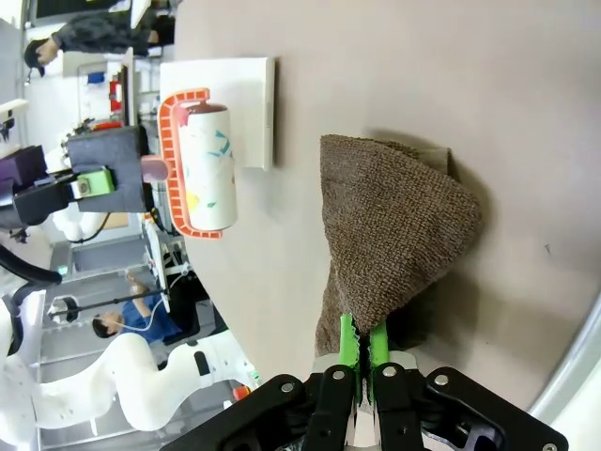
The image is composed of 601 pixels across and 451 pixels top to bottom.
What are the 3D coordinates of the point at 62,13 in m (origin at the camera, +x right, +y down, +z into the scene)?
(-3.326, -3.169, 3.299)

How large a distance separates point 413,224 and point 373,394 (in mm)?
70

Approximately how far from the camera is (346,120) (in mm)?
219

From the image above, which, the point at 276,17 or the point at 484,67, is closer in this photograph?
the point at 484,67

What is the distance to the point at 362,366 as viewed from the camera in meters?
0.126

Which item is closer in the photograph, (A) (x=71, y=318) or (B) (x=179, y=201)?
(B) (x=179, y=201)

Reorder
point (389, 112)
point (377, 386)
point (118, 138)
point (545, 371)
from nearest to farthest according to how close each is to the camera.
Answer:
1. point (377, 386)
2. point (545, 371)
3. point (389, 112)
4. point (118, 138)

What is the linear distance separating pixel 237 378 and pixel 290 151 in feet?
2.050

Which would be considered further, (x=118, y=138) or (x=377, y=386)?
(x=118, y=138)

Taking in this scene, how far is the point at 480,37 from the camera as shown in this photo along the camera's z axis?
0.123 metres

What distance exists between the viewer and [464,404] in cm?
7.6

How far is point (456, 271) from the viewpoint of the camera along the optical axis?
0.546 feet

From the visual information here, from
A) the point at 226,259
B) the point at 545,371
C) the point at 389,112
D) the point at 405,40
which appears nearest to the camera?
the point at 545,371

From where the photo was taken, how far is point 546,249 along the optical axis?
0.120 m

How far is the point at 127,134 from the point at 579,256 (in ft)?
1.041

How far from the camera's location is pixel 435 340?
18.6cm

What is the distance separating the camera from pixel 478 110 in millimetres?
136

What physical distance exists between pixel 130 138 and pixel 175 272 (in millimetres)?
1987

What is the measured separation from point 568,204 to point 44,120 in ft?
17.800

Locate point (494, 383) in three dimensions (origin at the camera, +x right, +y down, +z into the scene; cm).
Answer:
(10.7, 7.9, 15.1)

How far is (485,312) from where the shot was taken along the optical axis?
153 millimetres

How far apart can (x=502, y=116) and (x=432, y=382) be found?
4.54 inches

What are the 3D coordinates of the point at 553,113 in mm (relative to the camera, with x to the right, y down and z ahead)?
(105, -50, 104)
